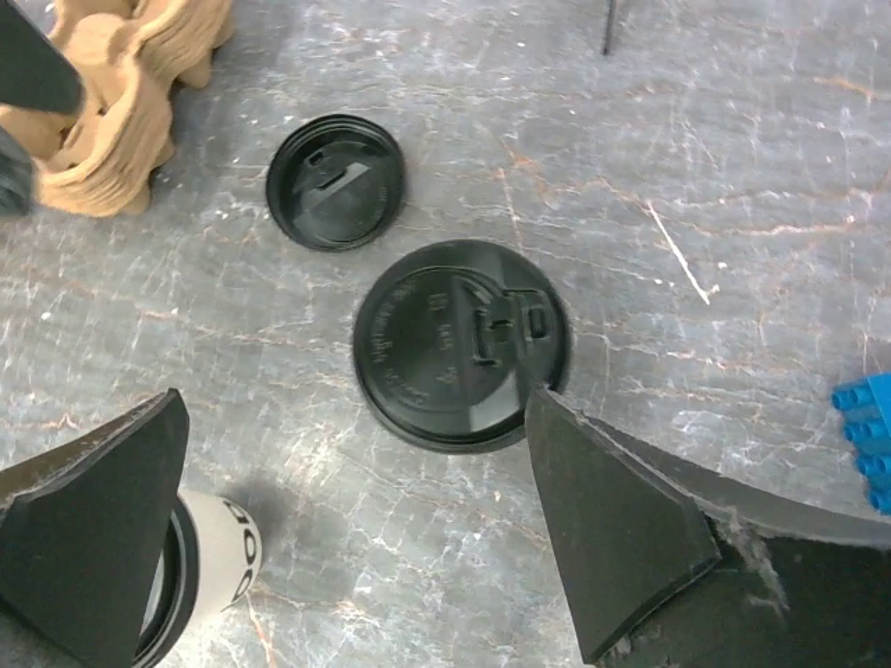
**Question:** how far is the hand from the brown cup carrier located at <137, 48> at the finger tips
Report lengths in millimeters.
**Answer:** 332 mm.

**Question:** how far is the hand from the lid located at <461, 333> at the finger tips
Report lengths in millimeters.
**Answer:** 100 mm.

